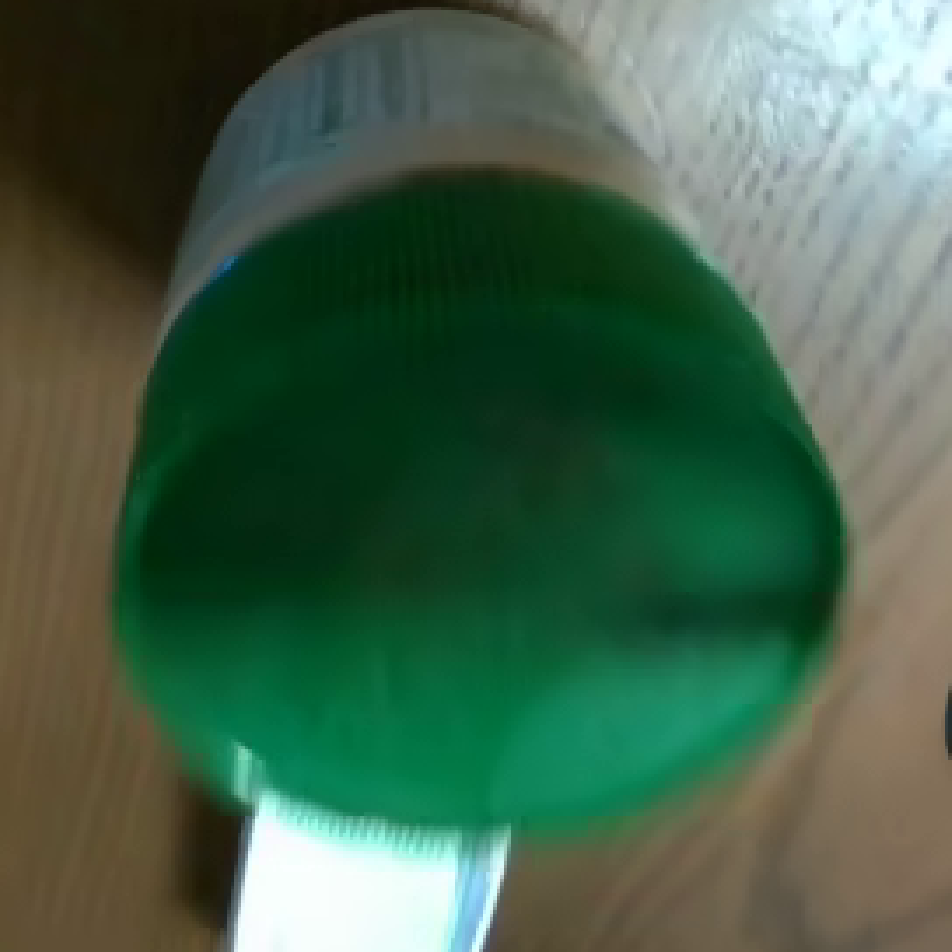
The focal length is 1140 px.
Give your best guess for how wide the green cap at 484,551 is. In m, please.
Roughly 0.057 m.
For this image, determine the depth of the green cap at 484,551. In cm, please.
Roughly 9.0 cm.
